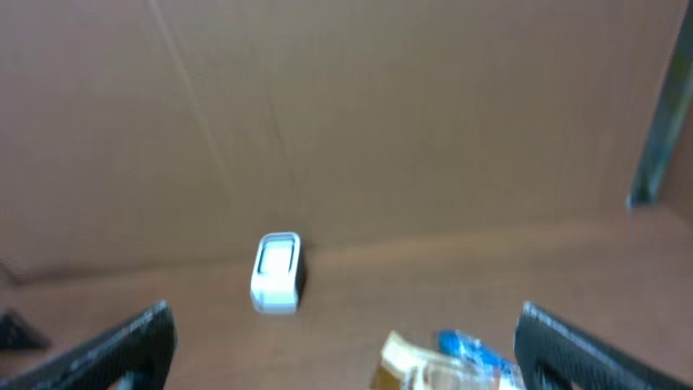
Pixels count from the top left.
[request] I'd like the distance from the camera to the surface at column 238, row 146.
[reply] About 0.689 meters.
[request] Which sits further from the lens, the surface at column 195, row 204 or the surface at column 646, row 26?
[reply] The surface at column 195, row 204.
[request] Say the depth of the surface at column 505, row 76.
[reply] About 0.585 meters.
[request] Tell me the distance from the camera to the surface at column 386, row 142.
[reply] About 0.665 meters.
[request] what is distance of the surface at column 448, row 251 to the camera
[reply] About 0.724 meters.
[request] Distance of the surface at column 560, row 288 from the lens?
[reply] About 0.597 meters.
